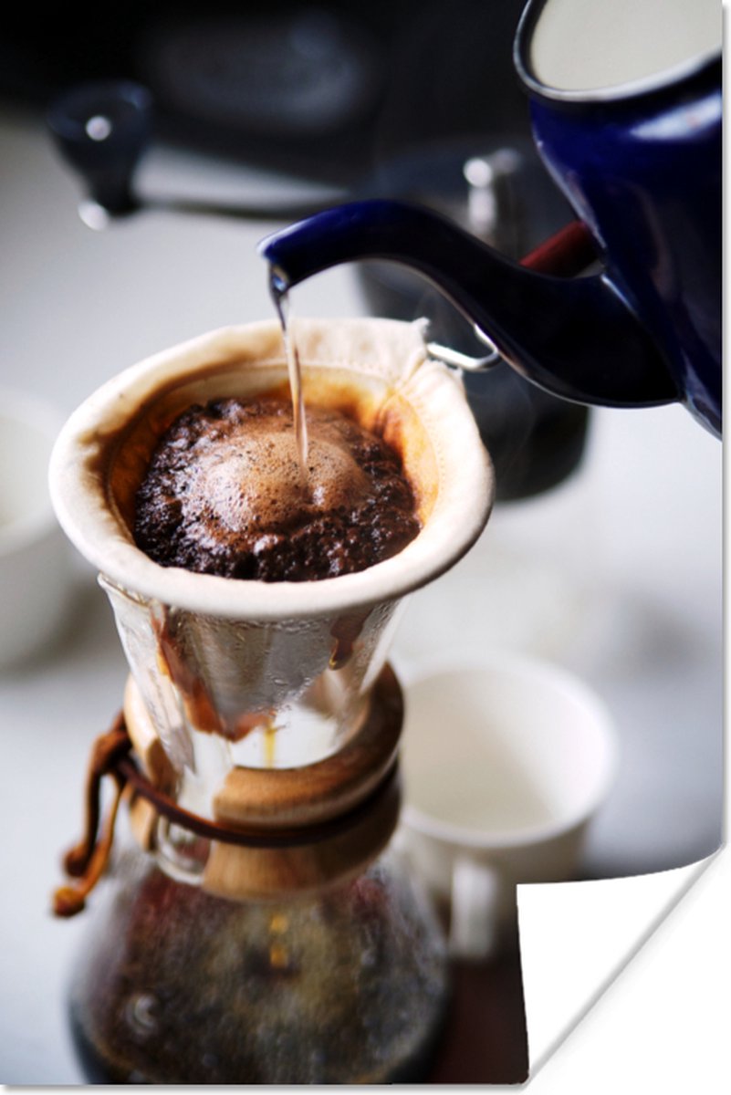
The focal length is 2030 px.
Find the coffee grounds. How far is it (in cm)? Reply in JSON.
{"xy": [271, 496], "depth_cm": 48.8}
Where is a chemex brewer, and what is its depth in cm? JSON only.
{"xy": [259, 719], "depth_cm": 52.5}
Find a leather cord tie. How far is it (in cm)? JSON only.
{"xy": [132, 778], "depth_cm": 56.5}
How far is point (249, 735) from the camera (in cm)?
53.0
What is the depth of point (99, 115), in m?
0.756
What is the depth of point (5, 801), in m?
0.742
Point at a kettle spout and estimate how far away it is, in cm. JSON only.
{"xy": [493, 297], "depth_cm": 50.0}
